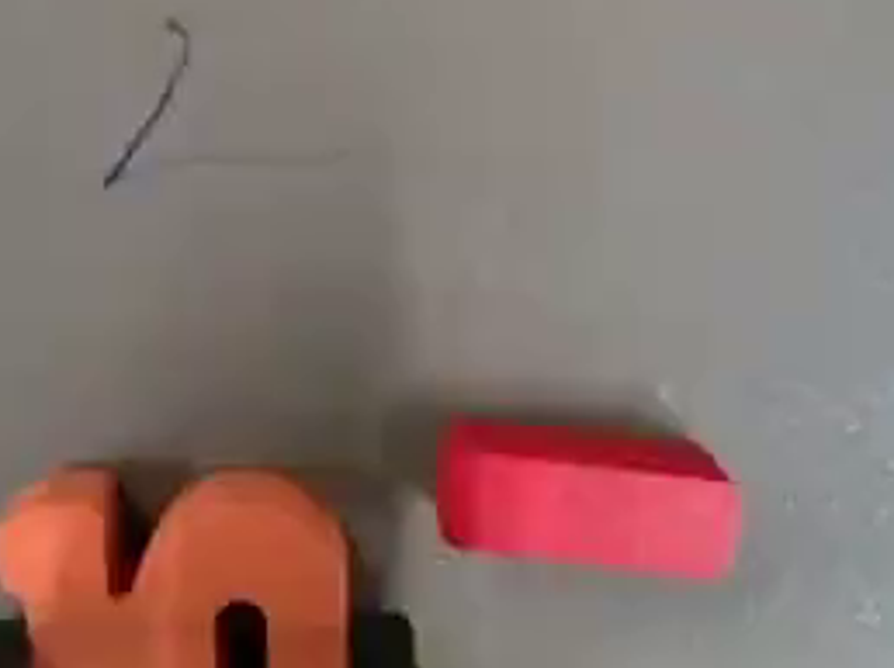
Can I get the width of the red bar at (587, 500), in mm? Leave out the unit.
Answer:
14
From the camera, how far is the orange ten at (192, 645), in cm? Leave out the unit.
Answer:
14.8
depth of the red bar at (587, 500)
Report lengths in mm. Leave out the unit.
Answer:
144
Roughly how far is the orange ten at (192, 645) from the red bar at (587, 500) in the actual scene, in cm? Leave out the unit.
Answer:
4.6
